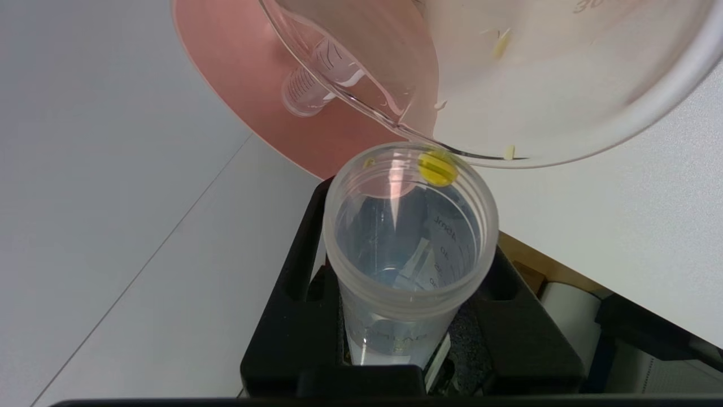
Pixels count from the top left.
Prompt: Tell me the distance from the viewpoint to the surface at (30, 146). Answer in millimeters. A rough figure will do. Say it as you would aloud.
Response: two hundred eighteen millimetres

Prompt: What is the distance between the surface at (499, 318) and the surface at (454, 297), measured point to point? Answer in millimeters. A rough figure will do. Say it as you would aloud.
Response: ten millimetres

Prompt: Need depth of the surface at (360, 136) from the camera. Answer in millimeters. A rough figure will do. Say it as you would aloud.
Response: two hundred fifty-three millimetres

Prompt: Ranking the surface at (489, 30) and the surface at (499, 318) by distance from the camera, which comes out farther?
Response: the surface at (489, 30)

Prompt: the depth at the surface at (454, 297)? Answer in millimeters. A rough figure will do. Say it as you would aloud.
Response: seventy-seven millimetres

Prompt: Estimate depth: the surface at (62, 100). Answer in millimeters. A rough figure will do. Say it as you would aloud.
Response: two hundred twenty-two millimetres

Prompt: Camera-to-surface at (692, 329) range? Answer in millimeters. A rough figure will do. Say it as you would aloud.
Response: three hundred nine millimetres

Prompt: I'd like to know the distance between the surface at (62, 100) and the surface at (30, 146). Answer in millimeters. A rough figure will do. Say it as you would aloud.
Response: thirty-three millimetres

